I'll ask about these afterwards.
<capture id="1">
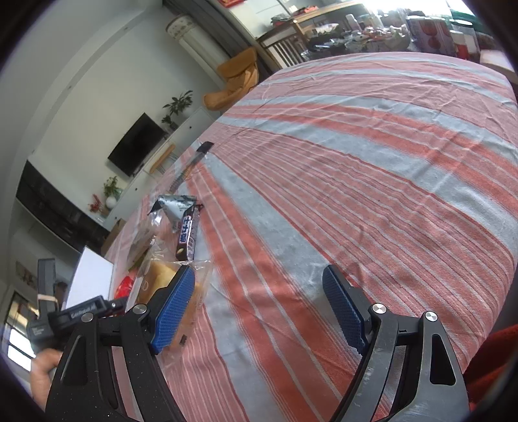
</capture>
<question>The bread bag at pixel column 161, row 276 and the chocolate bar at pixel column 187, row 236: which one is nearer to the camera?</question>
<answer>The bread bag.</answer>
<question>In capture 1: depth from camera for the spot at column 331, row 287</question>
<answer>9.6 cm.</answer>
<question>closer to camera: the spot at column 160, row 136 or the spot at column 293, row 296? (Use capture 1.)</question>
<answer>The spot at column 293, row 296.</answer>
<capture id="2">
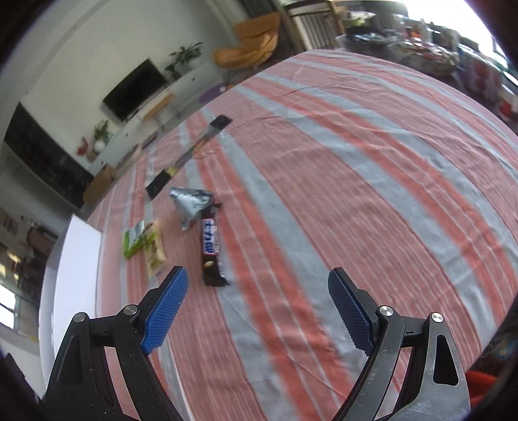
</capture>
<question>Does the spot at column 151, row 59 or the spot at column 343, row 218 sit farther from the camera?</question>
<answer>The spot at column 151, row 59.</answer>
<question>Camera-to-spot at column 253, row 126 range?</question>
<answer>31.9 cm.</answer>
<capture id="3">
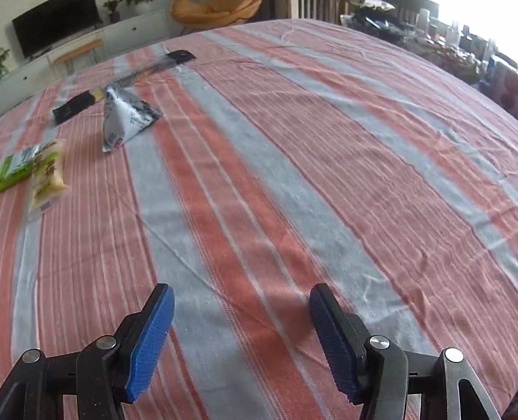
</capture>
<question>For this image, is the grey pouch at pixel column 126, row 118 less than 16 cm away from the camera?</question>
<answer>No.</answer>
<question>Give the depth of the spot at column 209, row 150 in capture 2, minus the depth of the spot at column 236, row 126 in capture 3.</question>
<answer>11.8 cm.</answer>
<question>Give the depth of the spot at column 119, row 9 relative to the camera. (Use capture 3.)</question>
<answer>183.7 cm.</answer>
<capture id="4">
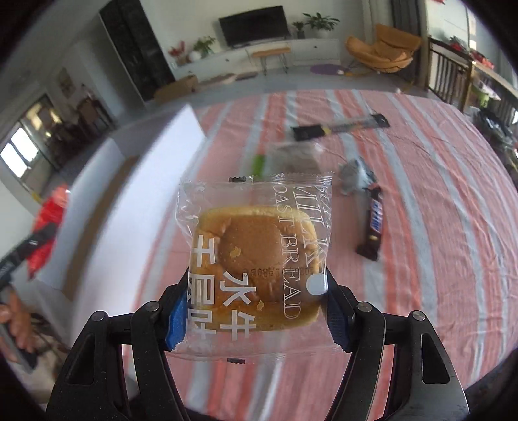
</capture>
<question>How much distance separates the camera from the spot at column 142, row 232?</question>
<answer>28.4 cm.</answer>
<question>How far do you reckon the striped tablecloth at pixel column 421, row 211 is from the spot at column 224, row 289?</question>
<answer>28.4 cm.</answer>
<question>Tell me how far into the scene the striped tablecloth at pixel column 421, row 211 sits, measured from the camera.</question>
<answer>21.5 cm.</answer>
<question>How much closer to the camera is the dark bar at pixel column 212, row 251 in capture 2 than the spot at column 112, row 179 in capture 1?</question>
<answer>224.3 cm.</answer>
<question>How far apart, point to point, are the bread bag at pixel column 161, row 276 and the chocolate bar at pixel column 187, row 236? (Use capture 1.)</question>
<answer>7.7 cm.</answer>
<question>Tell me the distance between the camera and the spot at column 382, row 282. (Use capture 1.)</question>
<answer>9.2 cm.</answer>
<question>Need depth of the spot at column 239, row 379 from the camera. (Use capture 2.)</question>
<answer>13.2 cm.</answer>
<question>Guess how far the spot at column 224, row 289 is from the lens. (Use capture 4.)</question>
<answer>9.4 cm.</answer>
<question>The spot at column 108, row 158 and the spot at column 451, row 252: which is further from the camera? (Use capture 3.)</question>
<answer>The spot at column 108, row 158.</answer>
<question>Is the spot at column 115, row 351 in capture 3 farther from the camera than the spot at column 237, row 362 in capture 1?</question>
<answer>No.</answer>
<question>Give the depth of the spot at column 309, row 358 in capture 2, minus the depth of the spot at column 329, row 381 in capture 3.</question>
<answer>2.7 cm.</answer>
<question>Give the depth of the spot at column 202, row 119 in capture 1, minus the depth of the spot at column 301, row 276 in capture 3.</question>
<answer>237.1 cm.</answer>
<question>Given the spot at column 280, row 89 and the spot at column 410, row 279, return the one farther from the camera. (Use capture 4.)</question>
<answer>The spot at column 280, row 89.</answer>
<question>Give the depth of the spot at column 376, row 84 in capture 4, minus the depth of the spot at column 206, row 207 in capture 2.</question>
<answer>116.4 cm.</answer>
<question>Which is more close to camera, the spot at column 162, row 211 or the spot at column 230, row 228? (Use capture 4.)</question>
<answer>The spot at column 230, row 228.</answer>
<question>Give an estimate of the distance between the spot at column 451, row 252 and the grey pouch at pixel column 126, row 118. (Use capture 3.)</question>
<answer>26.0 cm.</answer>
